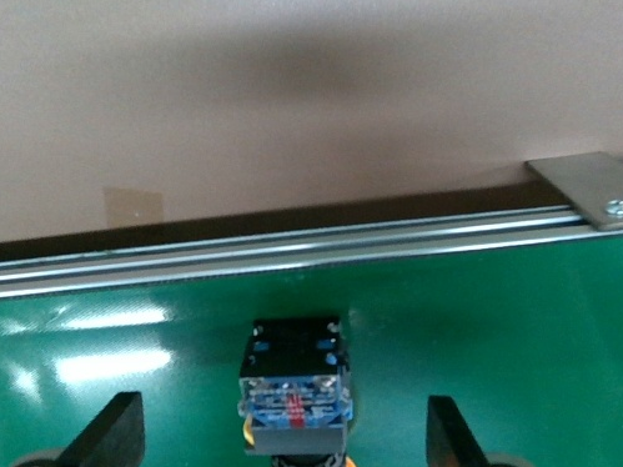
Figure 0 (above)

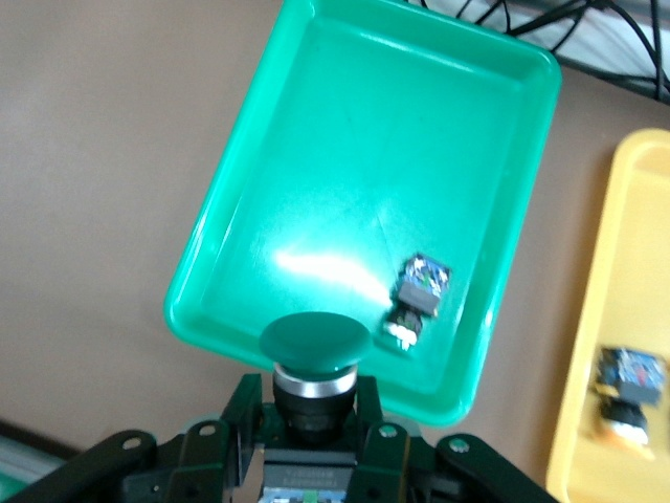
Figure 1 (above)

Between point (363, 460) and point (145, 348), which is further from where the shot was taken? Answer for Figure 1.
Point (145, 348).
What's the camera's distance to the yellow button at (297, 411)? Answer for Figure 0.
0.168 m.
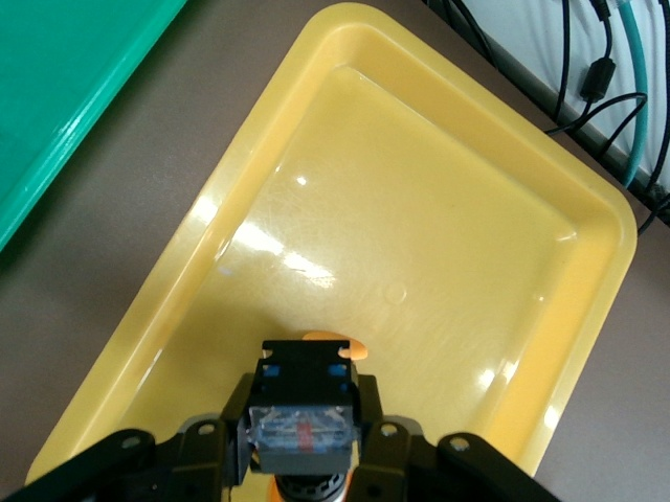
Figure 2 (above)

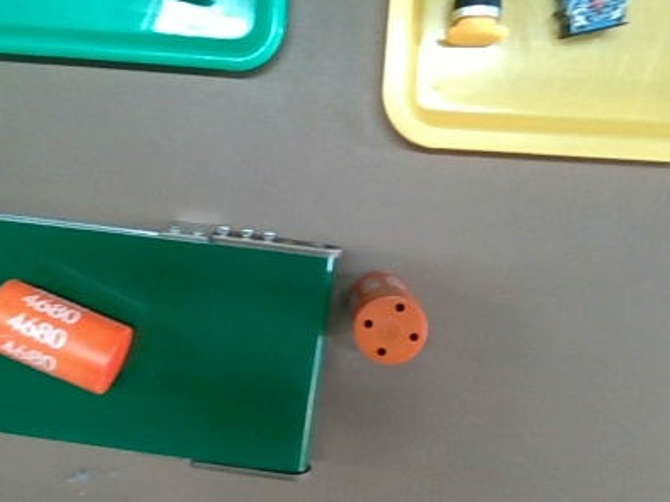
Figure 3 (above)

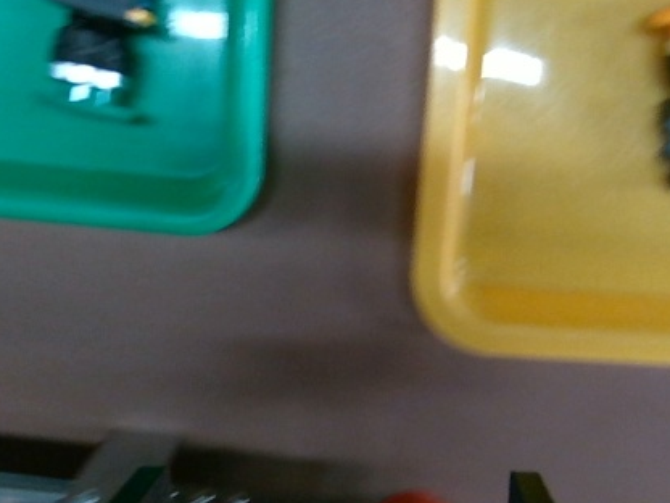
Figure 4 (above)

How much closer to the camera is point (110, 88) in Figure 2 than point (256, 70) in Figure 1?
0.132 m.
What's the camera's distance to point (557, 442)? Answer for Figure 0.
0.195 m.
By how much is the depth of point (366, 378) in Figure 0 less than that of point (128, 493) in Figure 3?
0.324 m.
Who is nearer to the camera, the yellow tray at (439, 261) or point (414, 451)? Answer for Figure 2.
Point (414, 451).
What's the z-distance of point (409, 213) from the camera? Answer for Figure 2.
0.270 m.
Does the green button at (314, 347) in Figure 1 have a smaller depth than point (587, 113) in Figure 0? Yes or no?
Yes.
